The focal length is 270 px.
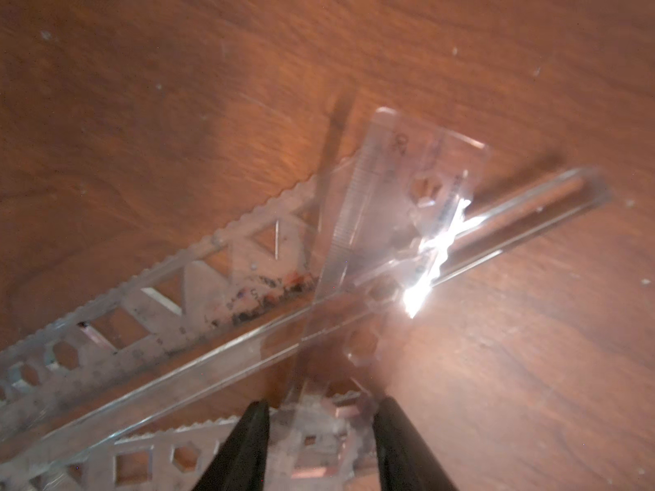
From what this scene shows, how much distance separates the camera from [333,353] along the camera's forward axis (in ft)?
0.312

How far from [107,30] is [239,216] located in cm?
6.6

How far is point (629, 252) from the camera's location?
0.270ft

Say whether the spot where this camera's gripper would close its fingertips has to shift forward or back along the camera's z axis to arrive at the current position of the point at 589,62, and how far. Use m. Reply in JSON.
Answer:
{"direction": "back", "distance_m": 0.020}

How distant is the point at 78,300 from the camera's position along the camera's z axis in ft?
0.338

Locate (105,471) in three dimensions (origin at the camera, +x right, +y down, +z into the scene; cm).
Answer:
(-9.5, 9.0, 11.4)

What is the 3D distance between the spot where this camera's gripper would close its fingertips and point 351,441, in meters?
0.015

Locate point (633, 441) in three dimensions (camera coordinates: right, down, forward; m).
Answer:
(0.104, 0.062, 0.093)

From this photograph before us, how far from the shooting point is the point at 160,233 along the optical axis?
0.095 m

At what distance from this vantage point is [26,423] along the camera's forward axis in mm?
115

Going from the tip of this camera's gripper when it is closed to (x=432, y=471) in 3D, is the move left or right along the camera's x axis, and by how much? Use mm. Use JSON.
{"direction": "right", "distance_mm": 24}

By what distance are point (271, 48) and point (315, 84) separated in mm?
16

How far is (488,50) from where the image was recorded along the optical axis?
7.6 centimetres

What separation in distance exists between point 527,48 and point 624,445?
125 millimetres

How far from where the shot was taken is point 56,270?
10.2 cm

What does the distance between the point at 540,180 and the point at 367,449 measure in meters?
0.099

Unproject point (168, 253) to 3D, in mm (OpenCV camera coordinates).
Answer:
(-56, 3, 96)

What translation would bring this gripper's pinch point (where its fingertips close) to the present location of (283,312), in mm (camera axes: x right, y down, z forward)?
(-15, -30, 0)

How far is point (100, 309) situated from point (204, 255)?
48mm

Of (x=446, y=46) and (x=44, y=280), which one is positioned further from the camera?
(x=44, y=280)

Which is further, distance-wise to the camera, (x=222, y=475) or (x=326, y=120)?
(x=326, y=120)

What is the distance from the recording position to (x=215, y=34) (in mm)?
82

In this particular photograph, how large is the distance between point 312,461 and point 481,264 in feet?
0.280

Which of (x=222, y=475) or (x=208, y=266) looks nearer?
(x=222, y=475)

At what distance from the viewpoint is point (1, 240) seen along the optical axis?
10.2cm
